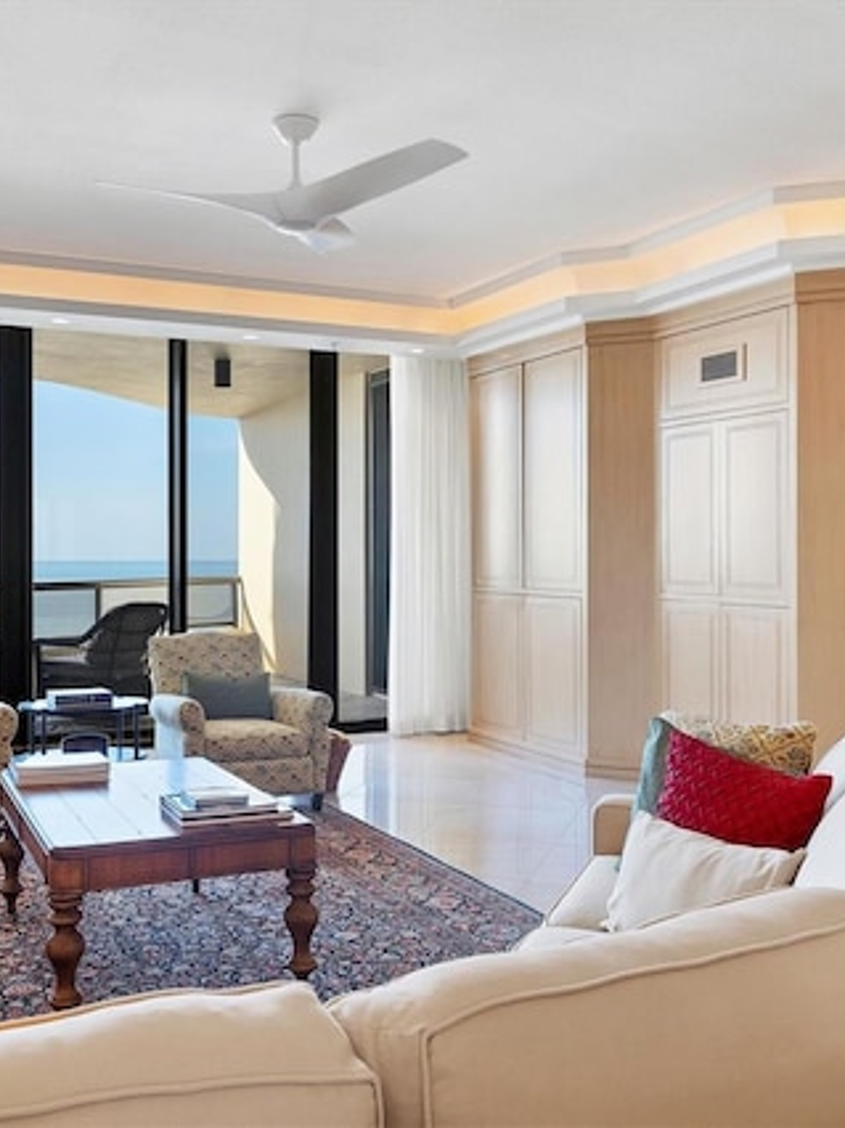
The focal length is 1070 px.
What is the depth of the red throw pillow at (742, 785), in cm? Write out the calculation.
Edge pixels: (663, 775), (819, 822)
Actual span ≈ 34.1 cm
Apparent span = √((819 - 663)² + (822 - 775)²) = 163 px
Depth = focal length × actual span / apparent span = 1070 × 34.1 / 163 = 223.8 cm
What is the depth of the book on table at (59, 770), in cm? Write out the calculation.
Edge pixels: (9, 771), (110, 765)
Actual span ≈ 36.2 cm
Apparent span = √((110 - 9)² + (771 - 765)²) = 101 px
Depth = focal length × actual span / apparent span = 1070 × 36.2 / 101 = 383.5 cm
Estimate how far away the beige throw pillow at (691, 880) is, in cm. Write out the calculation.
Edge pixels: (618, 867), (799, 867)
Actual span ≈ 34.4 cm
Apparent span = 799 - 618 = 181 px
Depth = focal length × actual span / apparent span = 1070 × 34.4 / 181 = 203.4 cm
